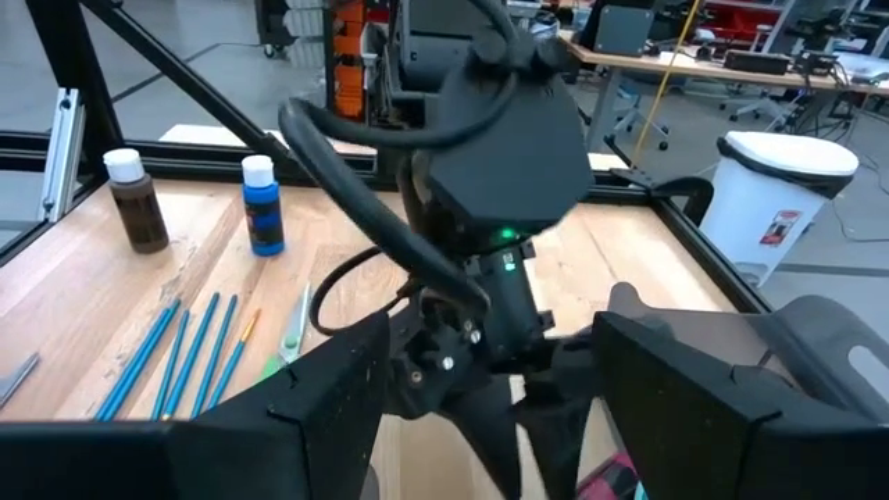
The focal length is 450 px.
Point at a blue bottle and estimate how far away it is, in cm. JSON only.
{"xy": [260, 204], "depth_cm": 42.5}
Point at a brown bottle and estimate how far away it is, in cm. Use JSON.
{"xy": [135, 199], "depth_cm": 41.1}
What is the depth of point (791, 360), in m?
0.38
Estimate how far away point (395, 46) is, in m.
0.23
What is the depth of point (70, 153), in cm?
49.1
